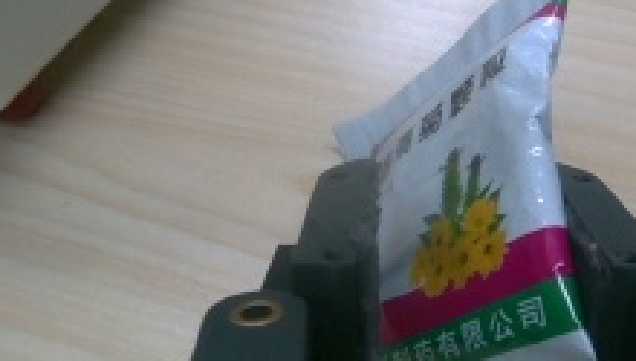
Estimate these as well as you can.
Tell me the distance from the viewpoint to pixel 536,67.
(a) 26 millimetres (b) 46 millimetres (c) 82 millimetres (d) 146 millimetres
c
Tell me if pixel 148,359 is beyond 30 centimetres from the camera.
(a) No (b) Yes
a
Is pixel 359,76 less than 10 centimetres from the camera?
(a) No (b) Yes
a
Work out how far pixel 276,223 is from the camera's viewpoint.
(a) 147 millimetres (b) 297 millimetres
a
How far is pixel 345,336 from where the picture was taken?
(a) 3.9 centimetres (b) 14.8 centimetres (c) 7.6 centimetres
c
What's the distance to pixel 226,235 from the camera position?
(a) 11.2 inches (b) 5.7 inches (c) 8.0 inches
b
